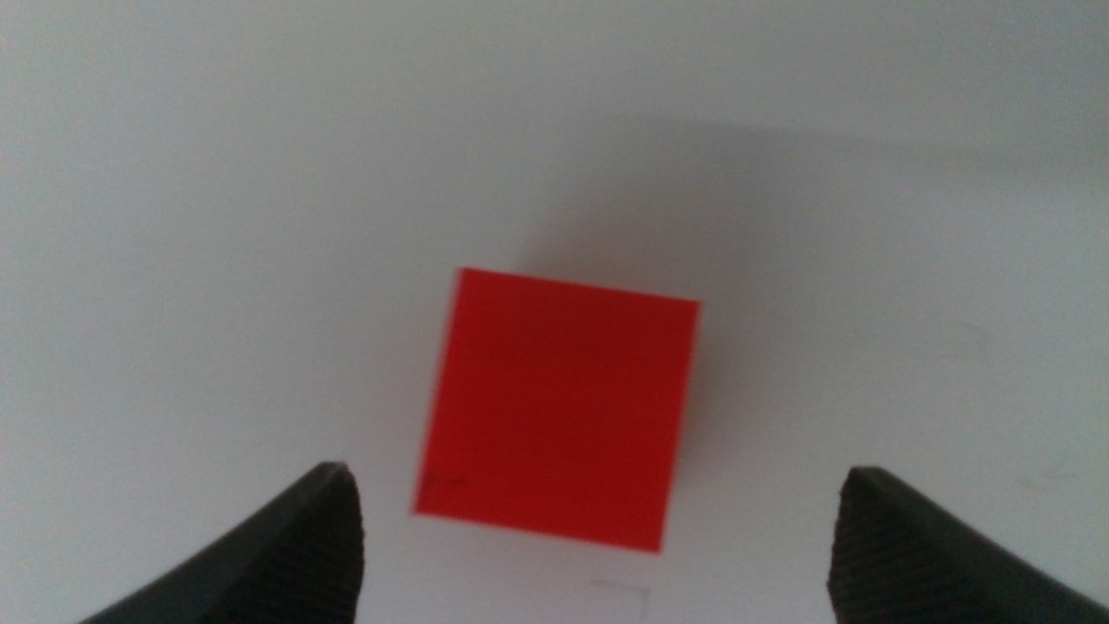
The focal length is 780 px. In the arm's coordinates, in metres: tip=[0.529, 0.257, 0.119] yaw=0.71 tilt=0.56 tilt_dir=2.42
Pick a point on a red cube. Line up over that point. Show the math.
Red cube: pixel (557, 418)
Going straight down, the gripper lands at: (600, 515)
Offset right in the picture ≈ -0.009 m
Offset up in the picture ≈ 0.019 m
Picture right, in the arm's axes = (cos(yaw), sin(yaw)) = (cos(0.71), sin(0.71)) = (0.758, 0.652)
Picture up, in the arm's axes = (-sin(yaw), cos(yaw)) = (-0.652, 0.758)
Move = offset right × picture right + offset up × picture up = -0.009 × (0.758, 0.652) + 0.019 × (-0.652, 0.758) = (-0.019, 0.009) m
Target = tip + move = (0.529, 0.257) + (-0.019, 0.009) = (0.510, 0.266) m
Distance to move = √((-0.019)² + 0.009²) = 0.021 m
Lined up before the move (within 0.02 m)? 0.021 ≥ 0.02, so no
